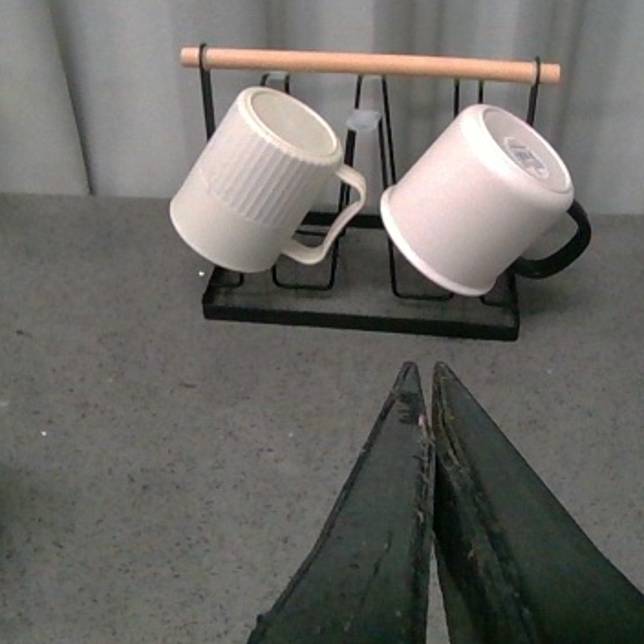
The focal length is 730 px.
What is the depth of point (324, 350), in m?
0.497
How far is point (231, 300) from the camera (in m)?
0.533
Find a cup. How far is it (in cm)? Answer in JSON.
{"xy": [269, 158], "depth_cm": 42.8}
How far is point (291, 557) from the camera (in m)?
0.367
